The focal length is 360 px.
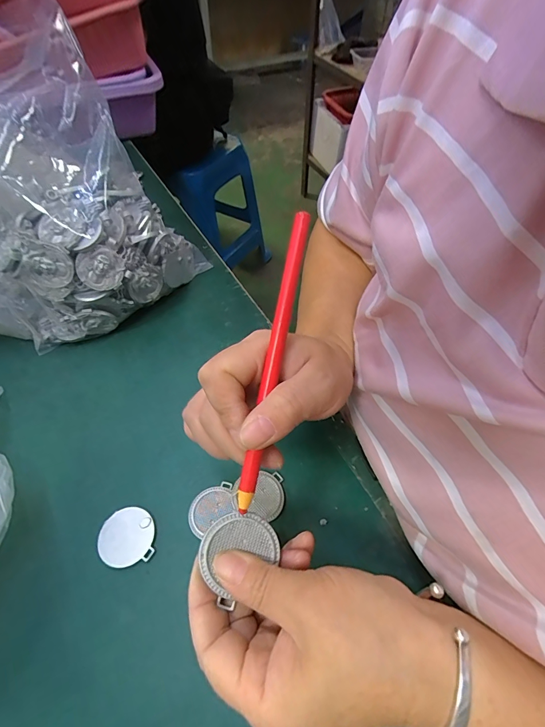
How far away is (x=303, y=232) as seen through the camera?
0.190 metres

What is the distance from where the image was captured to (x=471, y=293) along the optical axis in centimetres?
15.7

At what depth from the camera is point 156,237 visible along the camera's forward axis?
35.5 centimetres

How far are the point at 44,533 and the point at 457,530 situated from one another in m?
0.286

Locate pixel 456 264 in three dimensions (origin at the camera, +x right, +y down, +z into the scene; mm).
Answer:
(80, -43, 156)

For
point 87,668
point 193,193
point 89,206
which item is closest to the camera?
point 87,668

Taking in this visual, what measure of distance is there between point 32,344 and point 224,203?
1065 millimetres

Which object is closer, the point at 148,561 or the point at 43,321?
the point at 148,561

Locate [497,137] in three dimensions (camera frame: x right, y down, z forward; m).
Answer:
(0.091, -0.092, 0.145)

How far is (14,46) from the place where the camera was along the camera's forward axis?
469mm

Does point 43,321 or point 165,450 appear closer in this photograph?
point 165,450

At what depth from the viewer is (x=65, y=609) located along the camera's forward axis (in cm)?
24.5

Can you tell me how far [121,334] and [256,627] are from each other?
12.03 inches

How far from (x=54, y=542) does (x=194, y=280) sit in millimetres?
295

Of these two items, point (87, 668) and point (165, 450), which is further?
point (165, 450)

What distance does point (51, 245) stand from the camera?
0.982 ft

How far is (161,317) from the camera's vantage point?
40.1 centimetres

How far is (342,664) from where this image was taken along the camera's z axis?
0.136 metres

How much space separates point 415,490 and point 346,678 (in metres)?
0.102

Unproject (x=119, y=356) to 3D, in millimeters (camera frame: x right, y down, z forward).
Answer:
(-158, -7, 369)

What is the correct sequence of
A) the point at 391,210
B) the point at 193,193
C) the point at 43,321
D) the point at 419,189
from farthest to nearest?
the point at 193,193
the point at 43,321
the point at 391,210
the point at 419,189

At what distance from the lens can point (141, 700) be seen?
0.219 metres

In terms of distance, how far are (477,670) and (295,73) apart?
2.599 metres
